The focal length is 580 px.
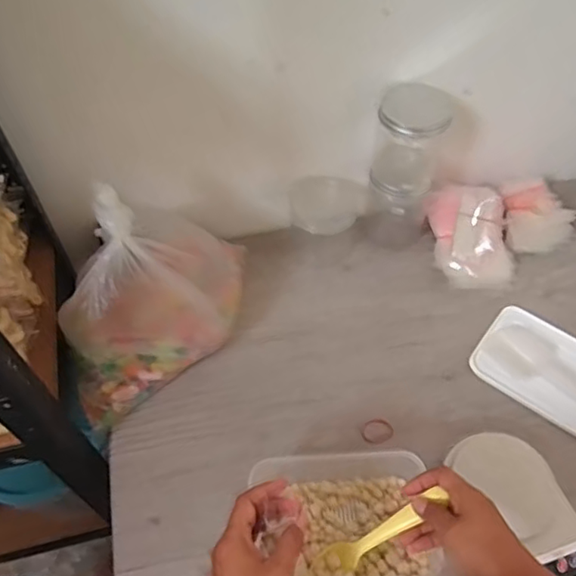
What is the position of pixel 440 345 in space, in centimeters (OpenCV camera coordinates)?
(20.3, 7.7, 77.1)

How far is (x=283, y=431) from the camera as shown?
70.8 cm

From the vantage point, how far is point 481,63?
1.162 metres

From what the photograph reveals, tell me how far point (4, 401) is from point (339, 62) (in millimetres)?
517

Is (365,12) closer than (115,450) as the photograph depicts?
Yes

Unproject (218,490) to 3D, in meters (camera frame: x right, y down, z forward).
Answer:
(-0.083, 0.240, 0.683)

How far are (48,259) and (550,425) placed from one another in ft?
2.188

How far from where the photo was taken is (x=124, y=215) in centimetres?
64.2

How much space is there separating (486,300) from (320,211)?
0.266 meters

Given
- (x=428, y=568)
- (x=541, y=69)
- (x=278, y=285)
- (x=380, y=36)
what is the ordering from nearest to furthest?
(x=428, y=568), (x=380, y=36), (x=278, y=285), (x=541, y=69)

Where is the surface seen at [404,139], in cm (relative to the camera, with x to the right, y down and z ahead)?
(14.5, -18.4, 71.6)

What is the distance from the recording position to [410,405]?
28.75 inches

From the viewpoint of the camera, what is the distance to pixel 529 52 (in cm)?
108.3

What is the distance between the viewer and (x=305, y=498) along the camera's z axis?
0.654m

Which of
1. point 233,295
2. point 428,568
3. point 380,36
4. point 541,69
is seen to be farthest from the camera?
point 541,69

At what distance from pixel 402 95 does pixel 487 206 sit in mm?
212

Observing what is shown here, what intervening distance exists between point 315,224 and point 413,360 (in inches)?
9.05

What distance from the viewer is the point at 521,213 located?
0.848 m

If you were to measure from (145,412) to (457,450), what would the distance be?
0.384 m

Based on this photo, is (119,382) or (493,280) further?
(493,280)

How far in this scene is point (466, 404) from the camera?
2.409 ft

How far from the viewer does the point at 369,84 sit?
27.91 inches

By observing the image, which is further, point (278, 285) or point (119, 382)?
point (278, 285)
